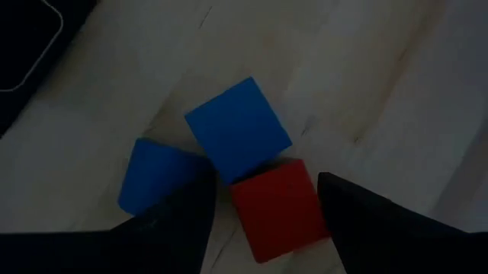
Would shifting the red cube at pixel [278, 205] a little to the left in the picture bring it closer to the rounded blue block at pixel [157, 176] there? Yes.
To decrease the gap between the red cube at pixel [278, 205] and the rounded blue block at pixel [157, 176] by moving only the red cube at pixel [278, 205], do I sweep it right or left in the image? Left.
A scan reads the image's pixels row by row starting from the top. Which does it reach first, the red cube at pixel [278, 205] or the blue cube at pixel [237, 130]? The blue cube.
